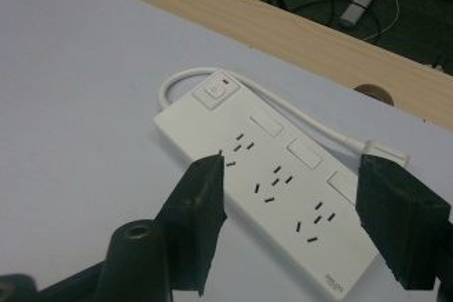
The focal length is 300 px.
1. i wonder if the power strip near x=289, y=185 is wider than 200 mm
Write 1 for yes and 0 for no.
0
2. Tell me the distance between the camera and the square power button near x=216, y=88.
From where the picture was taken, the square power button near x=216, y=88 is about 278 mm away.
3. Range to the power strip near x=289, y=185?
In this image, the depth of the power strip near x=289, y=185 is roughly 239 mm.
